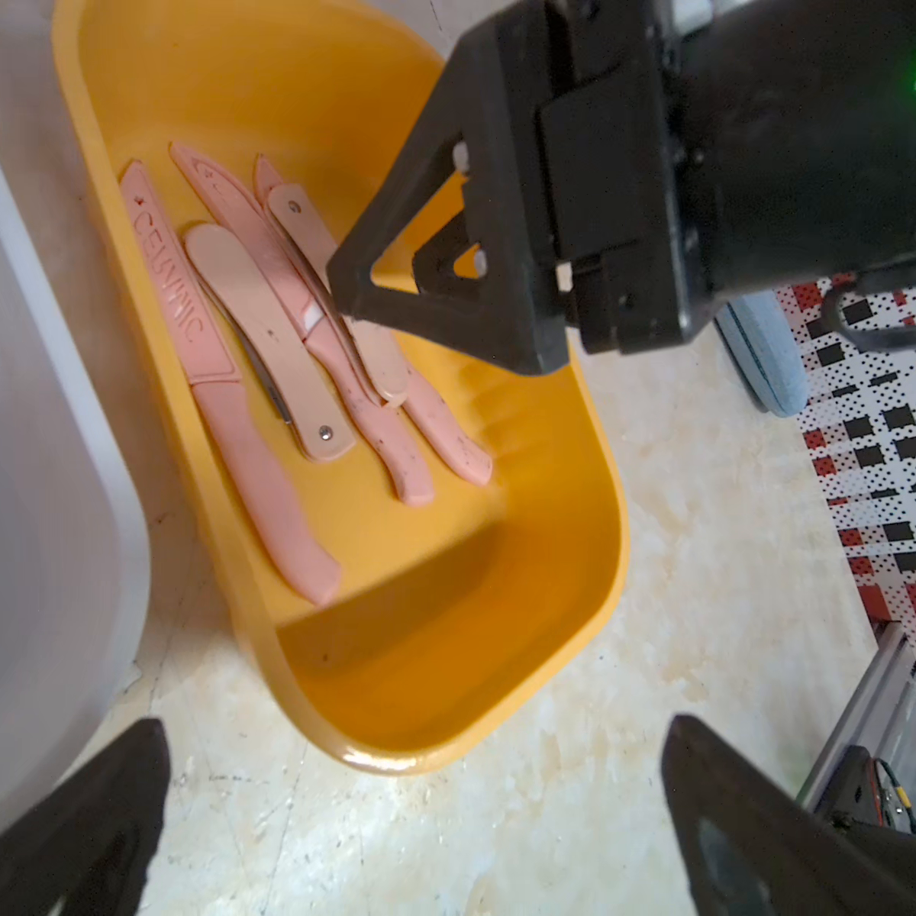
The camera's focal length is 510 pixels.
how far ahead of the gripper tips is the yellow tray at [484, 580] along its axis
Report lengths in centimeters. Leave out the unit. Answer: 12.8
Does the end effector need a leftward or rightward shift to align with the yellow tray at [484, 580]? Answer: right
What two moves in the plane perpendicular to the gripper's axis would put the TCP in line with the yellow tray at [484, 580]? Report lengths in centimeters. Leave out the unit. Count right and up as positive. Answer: (3.5, -7.1)
